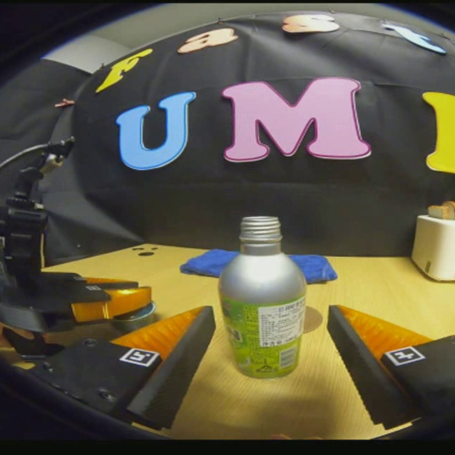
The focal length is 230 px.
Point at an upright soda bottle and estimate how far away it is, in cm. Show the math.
Pixel: (262, 300)
Edges: (220, 297), (305, 297)
Apparent size = 305 - 220 = 85 px
True size: about 6.6 cm
Depth = focal length * true size / apparent size = 230 * 6.6 / 85 = 17.9 cm
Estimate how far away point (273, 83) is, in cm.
53.4
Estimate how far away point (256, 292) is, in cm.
16.4
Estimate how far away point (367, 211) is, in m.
0.59
